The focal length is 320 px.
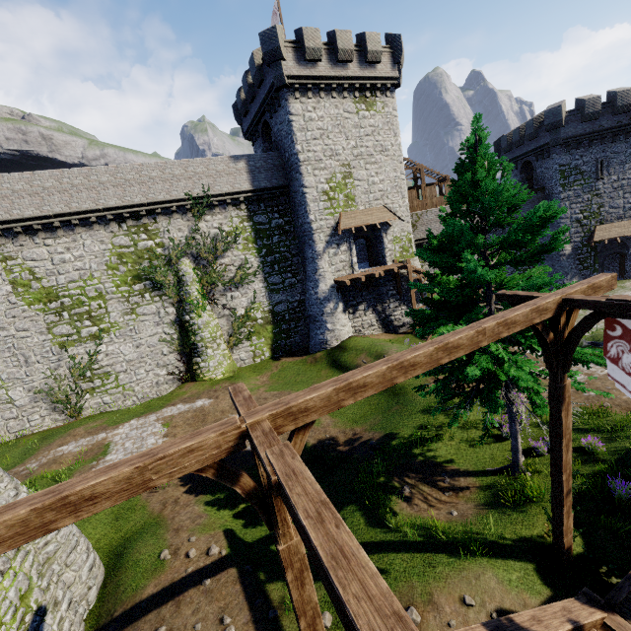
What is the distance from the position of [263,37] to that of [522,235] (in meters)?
22.4

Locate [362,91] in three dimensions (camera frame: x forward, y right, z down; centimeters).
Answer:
(2448, 363, -1741)

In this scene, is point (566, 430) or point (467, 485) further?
point (467, 485)

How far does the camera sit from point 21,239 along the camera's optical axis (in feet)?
63.9

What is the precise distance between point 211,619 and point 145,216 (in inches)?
878

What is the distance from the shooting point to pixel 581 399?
48.0 feet

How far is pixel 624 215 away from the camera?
30.4 meters

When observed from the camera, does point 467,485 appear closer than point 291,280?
Yes

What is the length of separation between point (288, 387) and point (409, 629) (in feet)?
69.8

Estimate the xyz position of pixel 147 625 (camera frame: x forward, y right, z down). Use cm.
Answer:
(830, -442, 816)

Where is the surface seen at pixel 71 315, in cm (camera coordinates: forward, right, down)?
(2117, -1638, -3)

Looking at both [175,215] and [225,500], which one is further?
[175,215]

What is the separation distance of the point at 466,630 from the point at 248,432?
4180 millimetres

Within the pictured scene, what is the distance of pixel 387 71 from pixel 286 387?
25489 millimetres

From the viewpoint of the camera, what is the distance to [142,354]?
23.3 meters

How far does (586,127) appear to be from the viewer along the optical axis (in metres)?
28.5

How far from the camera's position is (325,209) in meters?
24.5

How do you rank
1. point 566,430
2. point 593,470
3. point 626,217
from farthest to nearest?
point 626,217 > point 593,470 > point 566,430

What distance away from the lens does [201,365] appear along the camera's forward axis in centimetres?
2394

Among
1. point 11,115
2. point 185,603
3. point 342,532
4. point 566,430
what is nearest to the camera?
point 342,532

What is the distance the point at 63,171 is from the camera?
64.4 ft

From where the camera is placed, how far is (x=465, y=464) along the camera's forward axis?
1173cm

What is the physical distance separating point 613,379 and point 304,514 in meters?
6.98
